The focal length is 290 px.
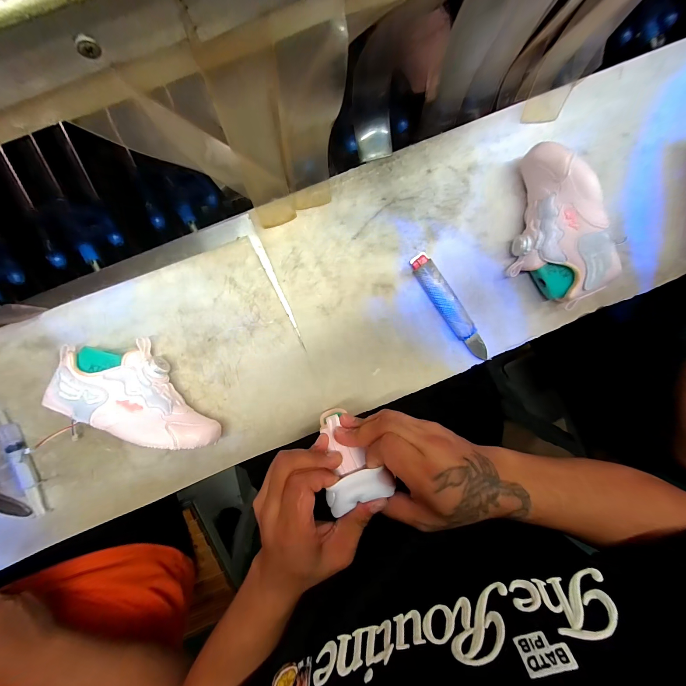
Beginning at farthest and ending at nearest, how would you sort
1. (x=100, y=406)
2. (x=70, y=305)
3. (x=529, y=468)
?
1. (x=70, y=305)
2. (x=100, y=406)
3. (x=529, y=468)

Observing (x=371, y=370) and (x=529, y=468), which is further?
(x=371, y=370)

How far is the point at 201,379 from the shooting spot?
14.87 inches

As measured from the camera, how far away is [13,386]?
0.357 metres

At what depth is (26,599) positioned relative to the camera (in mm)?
391

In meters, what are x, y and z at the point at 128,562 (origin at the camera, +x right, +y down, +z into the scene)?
(-0.383, 0.393, 0.525)

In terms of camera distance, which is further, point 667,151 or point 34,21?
point 667,151

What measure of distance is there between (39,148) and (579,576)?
2.337 feet

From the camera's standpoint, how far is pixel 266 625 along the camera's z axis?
272 mm

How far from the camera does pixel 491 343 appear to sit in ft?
1.310

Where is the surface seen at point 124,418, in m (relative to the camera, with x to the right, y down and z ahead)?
(-0.231, 0.080, 0.310)

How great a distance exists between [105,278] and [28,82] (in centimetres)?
26.3

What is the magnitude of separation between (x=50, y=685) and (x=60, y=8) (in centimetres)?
64.7

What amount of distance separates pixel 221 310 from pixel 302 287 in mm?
105

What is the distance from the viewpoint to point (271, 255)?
36.4cm

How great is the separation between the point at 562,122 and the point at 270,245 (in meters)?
0.397

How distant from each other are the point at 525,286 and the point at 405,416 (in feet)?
0.842

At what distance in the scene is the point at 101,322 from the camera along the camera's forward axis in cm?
35.9

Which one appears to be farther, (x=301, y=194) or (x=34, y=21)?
(x=301, y=194)

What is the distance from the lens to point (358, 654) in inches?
8.17

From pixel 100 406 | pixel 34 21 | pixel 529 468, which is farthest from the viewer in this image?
pixel 100 406

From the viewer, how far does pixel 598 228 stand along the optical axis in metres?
0.322

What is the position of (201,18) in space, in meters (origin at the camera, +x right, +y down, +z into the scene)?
(-0.069, -0.157, 0.143)
